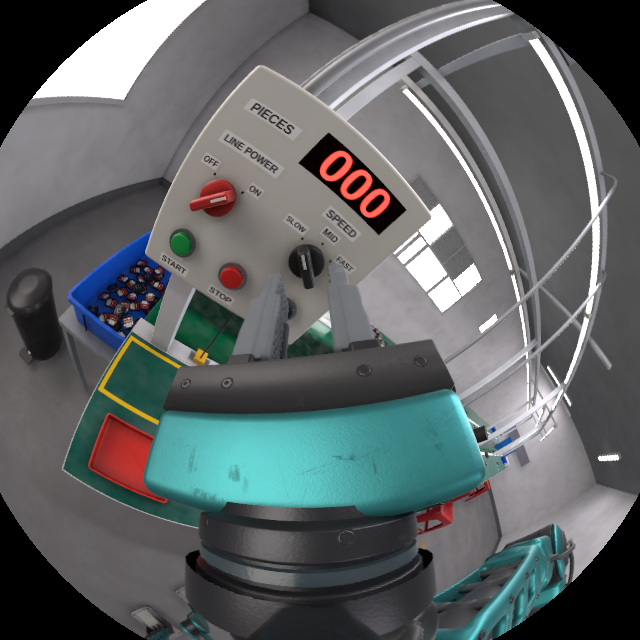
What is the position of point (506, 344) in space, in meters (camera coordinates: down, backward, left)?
(0.599, -3.973, -4.556)

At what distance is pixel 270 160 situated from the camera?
0.433ft

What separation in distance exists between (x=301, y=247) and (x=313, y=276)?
2.7 centimetres

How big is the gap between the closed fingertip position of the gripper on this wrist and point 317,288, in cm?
5.7

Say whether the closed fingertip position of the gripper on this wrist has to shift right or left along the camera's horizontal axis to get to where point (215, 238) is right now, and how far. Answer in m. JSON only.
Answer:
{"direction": "left", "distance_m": 0.083}

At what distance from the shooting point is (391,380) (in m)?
0.06

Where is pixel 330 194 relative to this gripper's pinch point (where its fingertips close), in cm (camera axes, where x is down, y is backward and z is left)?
(-7.5, -0.1, -1.7)

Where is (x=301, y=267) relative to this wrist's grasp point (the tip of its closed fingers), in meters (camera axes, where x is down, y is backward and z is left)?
(-0.018, -0.017, 0.006)

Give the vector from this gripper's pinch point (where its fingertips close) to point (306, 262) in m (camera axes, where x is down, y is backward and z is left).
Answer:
(-0.021, -0.014, 0.002)

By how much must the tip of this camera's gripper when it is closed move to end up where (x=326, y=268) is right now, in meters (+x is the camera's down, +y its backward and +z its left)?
(-0.023, -0.043, -0.015)

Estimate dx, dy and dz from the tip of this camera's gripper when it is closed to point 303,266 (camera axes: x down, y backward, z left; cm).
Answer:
(-1.8, -1.5, 0.4)

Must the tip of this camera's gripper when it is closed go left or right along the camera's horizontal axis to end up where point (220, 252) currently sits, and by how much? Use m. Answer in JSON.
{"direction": "left", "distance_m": 0.081}

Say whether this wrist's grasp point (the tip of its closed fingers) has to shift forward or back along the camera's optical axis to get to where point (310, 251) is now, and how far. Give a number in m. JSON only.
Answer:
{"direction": "forward", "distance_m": 0.024}

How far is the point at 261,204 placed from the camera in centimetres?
15.5

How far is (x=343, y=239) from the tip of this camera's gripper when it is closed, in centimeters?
5.9

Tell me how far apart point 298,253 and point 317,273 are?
32mm

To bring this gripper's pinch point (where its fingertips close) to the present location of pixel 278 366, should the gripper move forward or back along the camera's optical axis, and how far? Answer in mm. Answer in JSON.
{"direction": "back", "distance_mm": 84}

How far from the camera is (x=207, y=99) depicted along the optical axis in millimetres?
1252

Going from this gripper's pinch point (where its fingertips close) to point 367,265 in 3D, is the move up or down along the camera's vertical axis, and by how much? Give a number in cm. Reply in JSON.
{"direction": "up", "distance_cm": 2.6}

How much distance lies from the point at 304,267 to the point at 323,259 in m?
0.02
